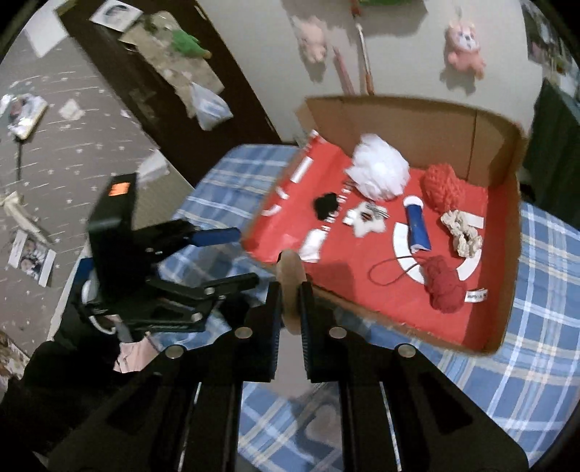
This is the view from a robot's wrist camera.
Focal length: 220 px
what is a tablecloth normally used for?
it's used to cover a table to protect it or make it look nicer.

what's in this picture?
a black gripper reaches over a table with a blue plaid cloth, where an open cardboard box with a red bottom holds a bunch of small items.

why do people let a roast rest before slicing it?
resting helps the meat hold on to its juices when it's cut.

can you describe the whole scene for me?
an open cardboard box with a red bottom sits on a blue and white plaid tablecloth, with small red, white, black and blue things inside. black gripper parts reach in from the bottom and left of the view. the wall behind has a few small items on it, including pink plush-looking figures.

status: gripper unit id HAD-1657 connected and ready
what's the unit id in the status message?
it's HAD-1657.

Tell me whether the surface at (263,165) is closer to the camera than the surface at (197,68).
yes

